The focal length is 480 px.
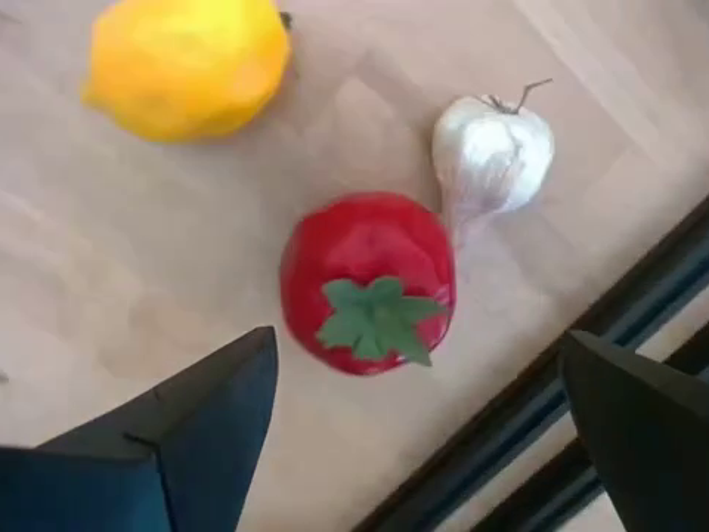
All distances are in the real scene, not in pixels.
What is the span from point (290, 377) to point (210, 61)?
5.56 inches

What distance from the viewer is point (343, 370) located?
0.17 metres

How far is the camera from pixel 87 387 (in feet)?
0.74

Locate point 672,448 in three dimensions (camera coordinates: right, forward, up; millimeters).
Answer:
(48, 69, -27)

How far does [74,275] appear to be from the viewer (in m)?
0.21

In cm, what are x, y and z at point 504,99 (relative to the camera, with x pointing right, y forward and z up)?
(6.1, 19.1, 6.7)

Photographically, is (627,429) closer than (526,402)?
Yes

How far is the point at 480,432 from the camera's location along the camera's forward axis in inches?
8.98

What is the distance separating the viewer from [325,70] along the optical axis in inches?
7.32

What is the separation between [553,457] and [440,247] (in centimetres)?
14.5

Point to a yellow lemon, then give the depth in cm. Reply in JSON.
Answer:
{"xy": [188, 62], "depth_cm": 14.3}

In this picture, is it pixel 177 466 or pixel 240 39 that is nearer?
pixel 177 466

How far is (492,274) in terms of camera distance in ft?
0.70

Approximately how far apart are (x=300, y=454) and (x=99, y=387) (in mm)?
100

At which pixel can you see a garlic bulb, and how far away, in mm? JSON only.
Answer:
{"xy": [491, 152], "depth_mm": 160}

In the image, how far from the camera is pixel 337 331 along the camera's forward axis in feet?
0.50

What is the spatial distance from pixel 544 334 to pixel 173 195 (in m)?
0.18

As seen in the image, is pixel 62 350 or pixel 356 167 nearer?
pixel 356 167

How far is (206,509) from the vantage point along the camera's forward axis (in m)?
0.07
